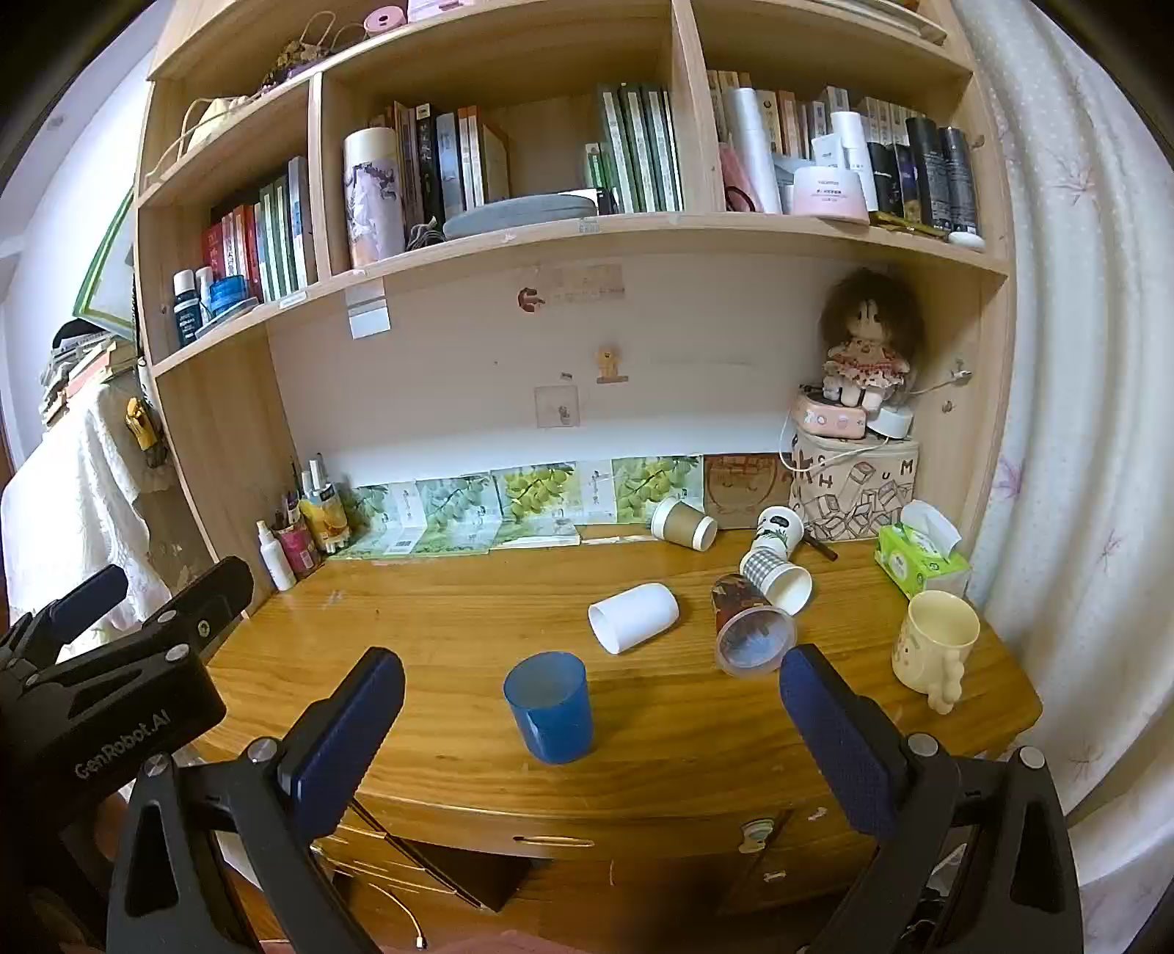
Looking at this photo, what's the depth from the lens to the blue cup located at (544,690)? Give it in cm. 35.0
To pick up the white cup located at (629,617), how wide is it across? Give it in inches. 2.4
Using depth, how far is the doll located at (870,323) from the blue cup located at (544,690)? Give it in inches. 25.5
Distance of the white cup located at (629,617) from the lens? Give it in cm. 49.6
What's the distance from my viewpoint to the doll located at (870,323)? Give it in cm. 53.5
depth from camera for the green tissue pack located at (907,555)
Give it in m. 0.501
